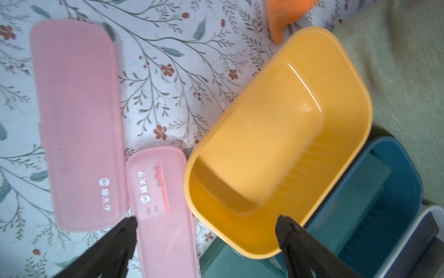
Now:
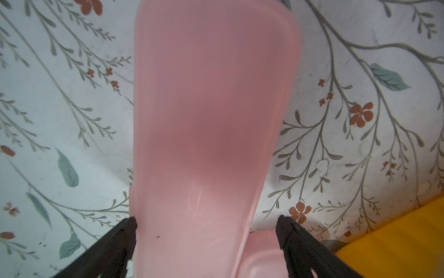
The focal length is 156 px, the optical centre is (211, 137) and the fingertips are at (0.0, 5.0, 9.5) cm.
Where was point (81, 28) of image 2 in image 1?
[4, 46]
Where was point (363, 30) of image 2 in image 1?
[149, 33]
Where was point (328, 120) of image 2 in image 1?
[152, 75]
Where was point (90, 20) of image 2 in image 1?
[9, 42]
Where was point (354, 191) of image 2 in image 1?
[185, 112]
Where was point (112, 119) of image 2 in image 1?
[27, 91]
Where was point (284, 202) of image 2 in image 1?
[148, 126]
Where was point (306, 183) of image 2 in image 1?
[156, 112]
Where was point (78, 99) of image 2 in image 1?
[4, 82]
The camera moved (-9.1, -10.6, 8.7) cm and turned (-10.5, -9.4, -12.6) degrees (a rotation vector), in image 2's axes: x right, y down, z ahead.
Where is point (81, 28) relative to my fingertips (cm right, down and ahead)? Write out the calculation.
In image 1: (4, 46)
Lens distortion: small, but non-square pixels can throw off triangulation
Depth ≈ 7.7 cm
Right of the camera ≈ -6.5 cm
Down from the camera ≈ -5.1 cm
From the fingertips = (right, down, depth) - fingertips = (-6.5, -5.1, 7.7) - (0.0, 5.0, 9.5) = (-6.5, -10.1, -1.8) cm
Between the fingers? no
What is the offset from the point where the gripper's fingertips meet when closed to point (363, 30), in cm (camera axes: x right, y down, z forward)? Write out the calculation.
In image 1: (149, 33)
Lens distortion: small
With the camera's turn undone = (149, 33) rotated by (10.5, 9.4, 12.6) degrees = (199, -19)
Shift in x = 199 - 363 = -164 px
Pixels from centre = 199 - 211 = -12 px
Depth = (focal length * move right - pixels from centre * move ahead) / shift = (156 * (-9.1) - (-12) * 8.7) / (-164) = (-1419.6 - (-104.4)) / (-164) = -1315.2 / (-164) = 8.0 cm
Right of the camera ≈ 7.9 cm
Down from the camera ≈ -5.2 cm
From the fingertips = (right, down, depth) - fingertips = (7.9, -5.2, 8.0) - (0.0, 5.0, 9.5) = (7.9, -10.2, -1.5) cm
Between the fingers? no
